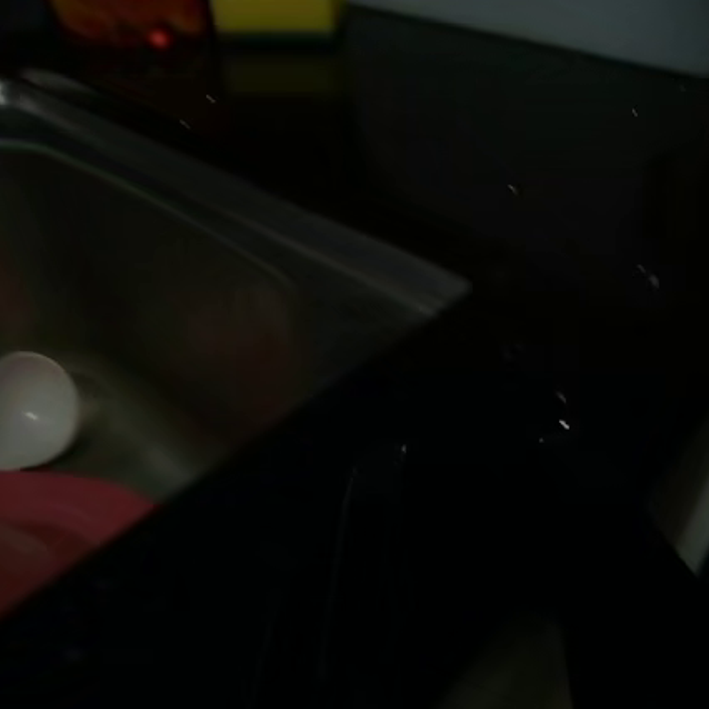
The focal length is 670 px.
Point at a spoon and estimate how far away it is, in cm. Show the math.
Location: (25, 408)
Opposite edges: (26, 352), (26, 468)
Size in the image = 468 − 352 = 116 px
Actual size ≈ 7.5 cm
Distance = focal length × actual size ÷ size in the image = 670 × 7.5 ÷ 116 = 43.3 cm
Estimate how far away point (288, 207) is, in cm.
26.1
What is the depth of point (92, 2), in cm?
38.9
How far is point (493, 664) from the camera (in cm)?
13.3
